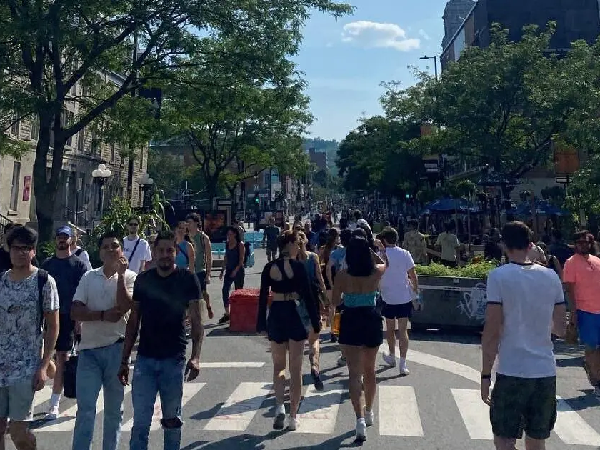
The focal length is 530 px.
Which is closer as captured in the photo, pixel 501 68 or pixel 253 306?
pixel 253 306

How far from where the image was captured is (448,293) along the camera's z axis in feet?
34.1

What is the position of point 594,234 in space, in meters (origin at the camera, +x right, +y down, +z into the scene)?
(9.36, 0.31, 17.04)

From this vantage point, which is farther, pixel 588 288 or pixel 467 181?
pixel 467 181

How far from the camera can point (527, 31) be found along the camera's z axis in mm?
24103

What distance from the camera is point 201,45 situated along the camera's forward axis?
15.6 meters

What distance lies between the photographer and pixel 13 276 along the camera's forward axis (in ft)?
12.8

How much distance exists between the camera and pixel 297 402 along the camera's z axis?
545cm

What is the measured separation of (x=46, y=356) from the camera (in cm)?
382

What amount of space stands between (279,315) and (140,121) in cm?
1374

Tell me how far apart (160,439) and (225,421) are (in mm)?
728

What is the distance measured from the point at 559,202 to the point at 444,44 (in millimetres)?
61633

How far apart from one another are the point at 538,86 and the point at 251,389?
19.3 metres

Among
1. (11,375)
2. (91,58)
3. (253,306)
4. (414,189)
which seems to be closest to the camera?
(11,375)

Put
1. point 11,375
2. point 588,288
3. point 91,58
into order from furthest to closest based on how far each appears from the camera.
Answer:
point 91,58, point 588,288, point 11,375

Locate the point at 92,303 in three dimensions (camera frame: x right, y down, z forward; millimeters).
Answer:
(-1738, 655, 4347)

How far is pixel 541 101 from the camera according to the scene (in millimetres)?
20918

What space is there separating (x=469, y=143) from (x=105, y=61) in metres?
15.0

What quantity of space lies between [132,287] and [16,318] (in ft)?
3.20

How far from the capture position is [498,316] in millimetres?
3767

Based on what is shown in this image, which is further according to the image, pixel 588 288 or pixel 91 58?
pixel 91 58

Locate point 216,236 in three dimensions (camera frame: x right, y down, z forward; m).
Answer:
(-4.29, 0.57, 26.89)

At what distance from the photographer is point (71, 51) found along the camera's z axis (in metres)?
14.5
